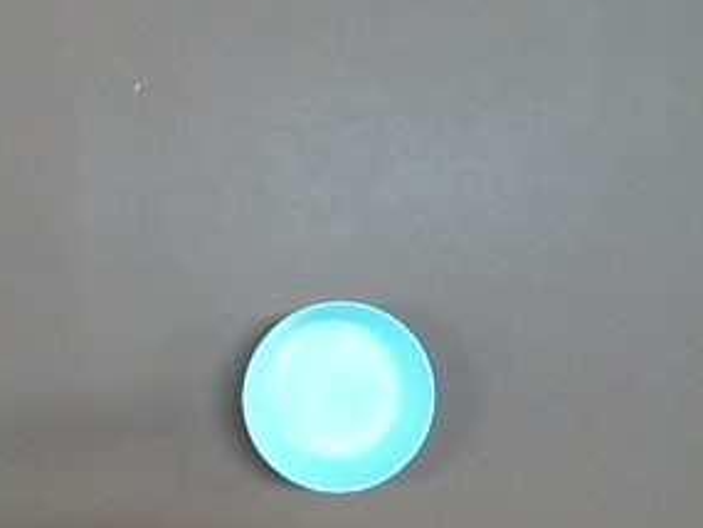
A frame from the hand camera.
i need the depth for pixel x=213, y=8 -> About 63.3cm.
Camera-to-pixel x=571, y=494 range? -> About 65.8cm.
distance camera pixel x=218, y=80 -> About 63.3cm.
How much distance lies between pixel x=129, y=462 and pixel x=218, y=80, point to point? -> About 25.9cm.
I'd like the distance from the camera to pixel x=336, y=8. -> About 64.3cm.
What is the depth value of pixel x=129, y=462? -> About 62.3cm.
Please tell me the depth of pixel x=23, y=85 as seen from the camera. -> About 61.8cm.
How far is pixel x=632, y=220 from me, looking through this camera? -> About 66.5cm.
